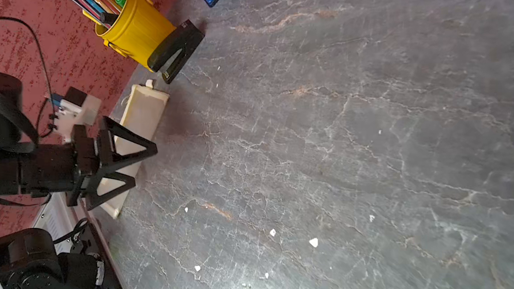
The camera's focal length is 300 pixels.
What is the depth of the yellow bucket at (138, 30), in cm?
48.5
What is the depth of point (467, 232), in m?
0.23
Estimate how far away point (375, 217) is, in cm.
27.7
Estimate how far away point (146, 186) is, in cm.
49.8
